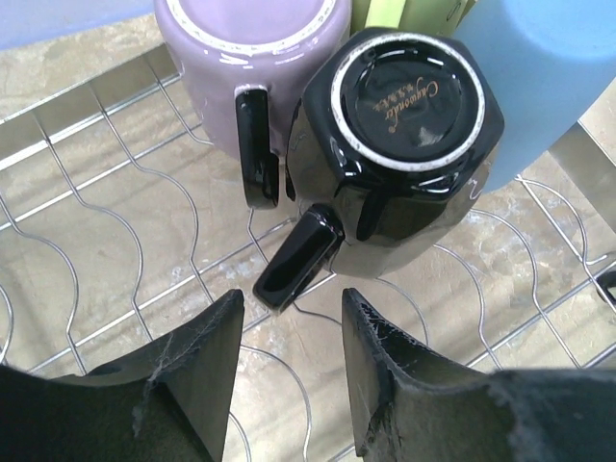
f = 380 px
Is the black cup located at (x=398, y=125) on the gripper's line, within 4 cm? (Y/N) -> N.
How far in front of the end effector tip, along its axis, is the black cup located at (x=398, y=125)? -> The black cup located at (x=398, y=125): 1.6 cm.
